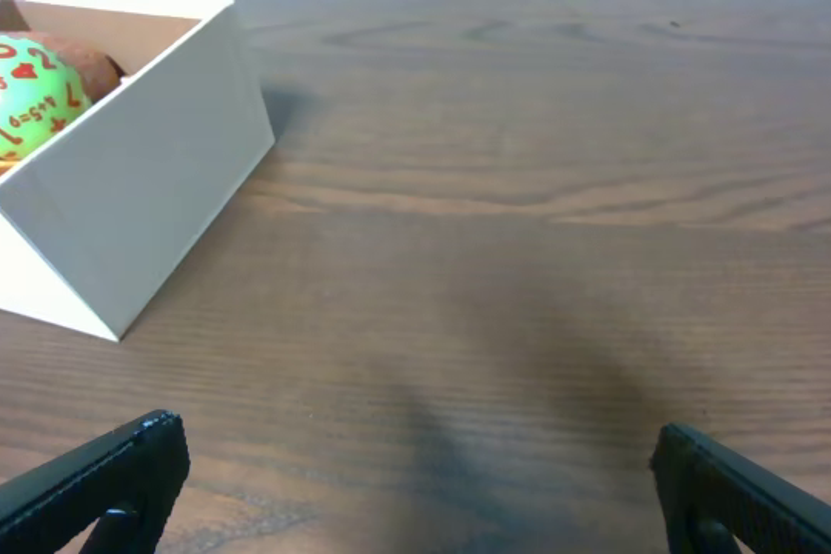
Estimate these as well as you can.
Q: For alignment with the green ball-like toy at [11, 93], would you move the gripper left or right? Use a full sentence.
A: The lateral correction needed for the green ball-like toy at [11, 93] is to the left.
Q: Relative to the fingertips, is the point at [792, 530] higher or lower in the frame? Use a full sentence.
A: The point at [792, 530] is lower in the frame.
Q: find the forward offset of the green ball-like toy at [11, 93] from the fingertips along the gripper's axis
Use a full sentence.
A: The forward distance from the fingertips along the tool axis to the green ball-like toy at [11, 93] is 0.192m.
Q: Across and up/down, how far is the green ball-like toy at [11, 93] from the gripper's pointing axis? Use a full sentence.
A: In the tool frame, pointing the fingers straight at the green ball-like toy at [11, 93] calls for a shift of 0.205m to the left and 0.051m up.
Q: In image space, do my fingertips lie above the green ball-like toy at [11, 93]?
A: No.
